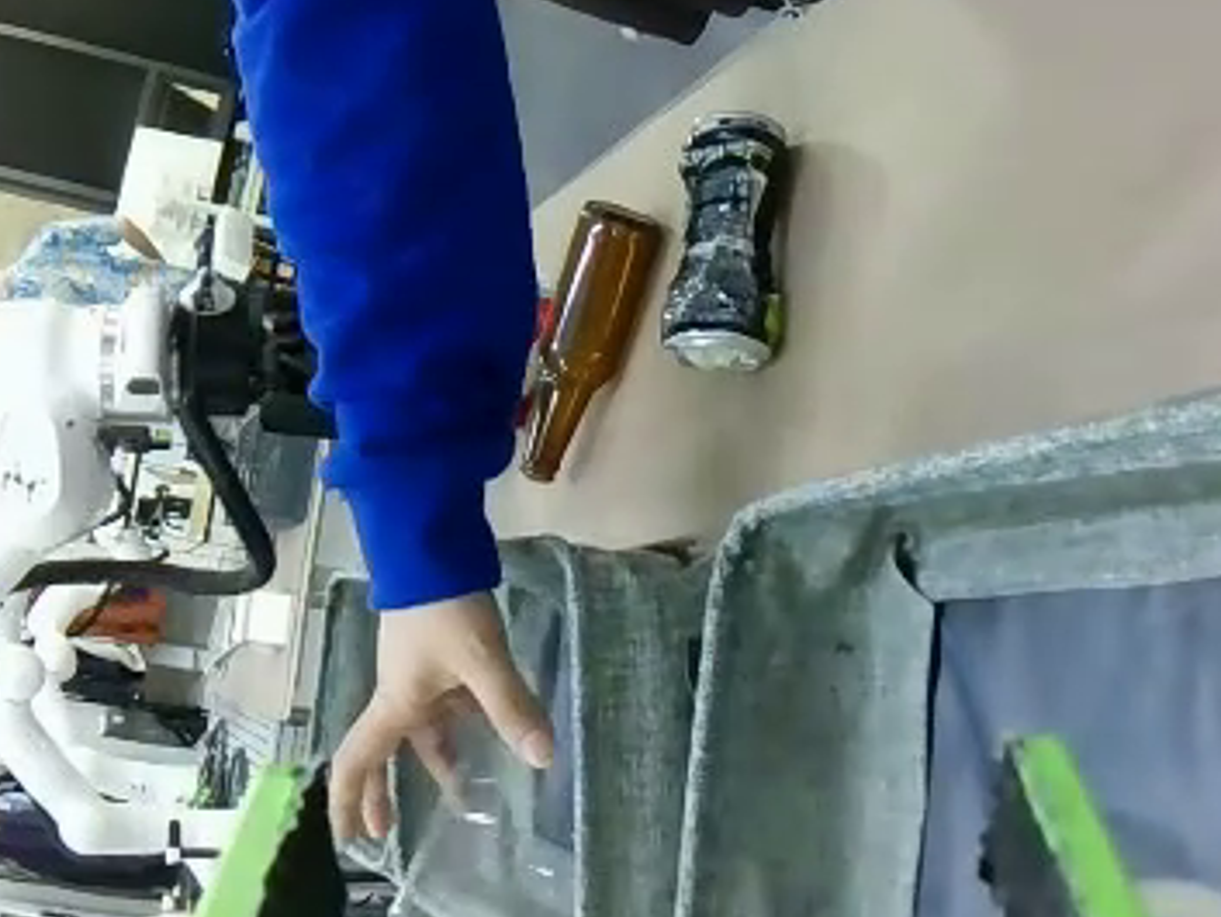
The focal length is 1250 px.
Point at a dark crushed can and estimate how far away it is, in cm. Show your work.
Location: (731, 240)
Edge pixels: (719, 367), (736, 115)
Apparent size = sqrt((736 - 719)**2 + (367 - 115)**2) = 253 px
Physical size ~ 13.5 cm
Depth = focal length * physical size / apparent size = 1250 * 13.5 / 253 = 66.7 cm
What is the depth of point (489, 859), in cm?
78.2
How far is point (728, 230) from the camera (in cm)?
64.4
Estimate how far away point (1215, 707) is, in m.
0.350
